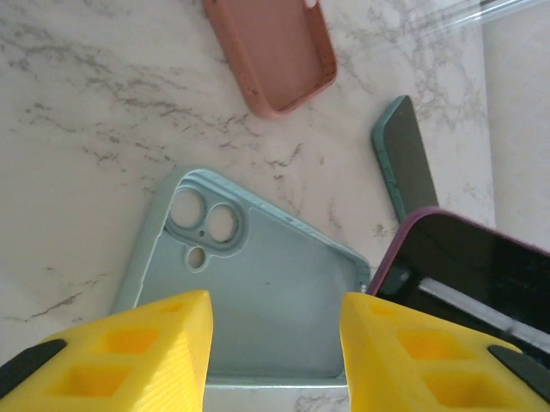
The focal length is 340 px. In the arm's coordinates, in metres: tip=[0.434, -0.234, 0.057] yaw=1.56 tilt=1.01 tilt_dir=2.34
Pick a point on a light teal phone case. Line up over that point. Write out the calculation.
Light teal phone case: pixel (266, 292)
Where the gripper would land: (186, 292)
Offset right in the image ≈ 0.043 m
Offset up in the image ≈ -0.005 m
Image right, in the arm's axes = (cos(yaw), sin(yaw)) = (cos(1.56), sin(1.56)) = (0.011, 1.000)
Image up, in the arm's axes = (-sin(yaw), cos(yaw)) = (-1.000, 0.011)
Move = offset right × image right + offset up × image up = 0.043 × (0.011, 1.000) + (-0.005) × (-1.000, 0.011) = (0.005, 0.043) m
New position = tip + move = (0.434, -0.234) + (0.005, 0.043) = (0.439, -0.191) m
Length of the move = √(0.005² + 0.043²) = 0.043 m
Lined up before the move (within 0.02 m)? 0.043 ≥ 0.02, so no
